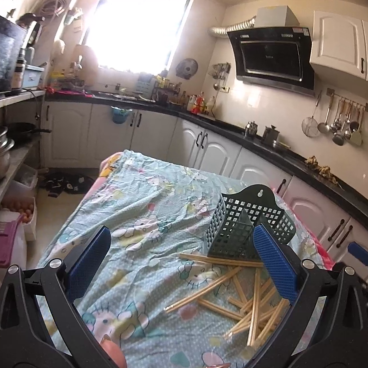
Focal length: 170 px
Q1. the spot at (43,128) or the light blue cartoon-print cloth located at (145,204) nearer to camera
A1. light blue cartoon-print cloth located at (145,204)

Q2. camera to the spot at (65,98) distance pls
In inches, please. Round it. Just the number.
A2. 40

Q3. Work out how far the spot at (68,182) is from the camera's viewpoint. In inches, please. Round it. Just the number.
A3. 49

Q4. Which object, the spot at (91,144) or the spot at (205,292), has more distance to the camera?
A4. spot at (91,144)

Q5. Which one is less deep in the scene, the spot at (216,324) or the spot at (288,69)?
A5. spot at (216,324)

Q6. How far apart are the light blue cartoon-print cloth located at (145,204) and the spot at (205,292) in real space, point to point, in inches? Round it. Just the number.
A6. 10

